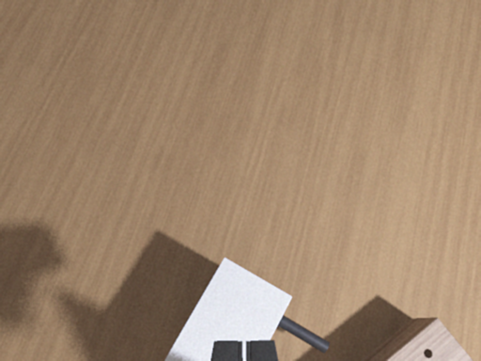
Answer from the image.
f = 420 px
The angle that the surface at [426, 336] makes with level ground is 1°.
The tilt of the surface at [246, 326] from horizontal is 0°.
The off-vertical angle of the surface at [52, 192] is 90°.
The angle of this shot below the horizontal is 71°.
